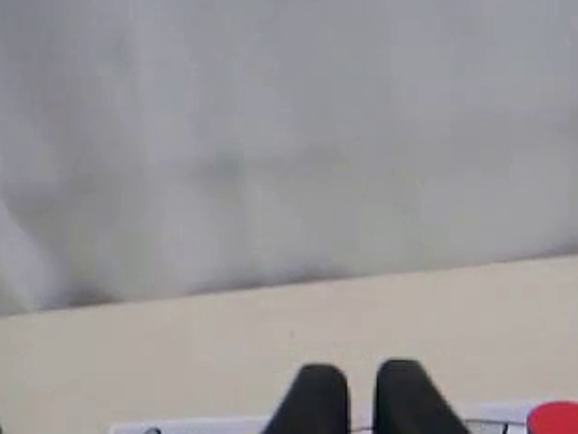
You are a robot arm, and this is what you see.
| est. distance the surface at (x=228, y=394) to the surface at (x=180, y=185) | 203 millimeters |
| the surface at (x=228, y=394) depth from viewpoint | 603 millimeters |
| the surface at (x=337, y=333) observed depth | 658 millimeters |
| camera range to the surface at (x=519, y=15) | 652 millimeters |
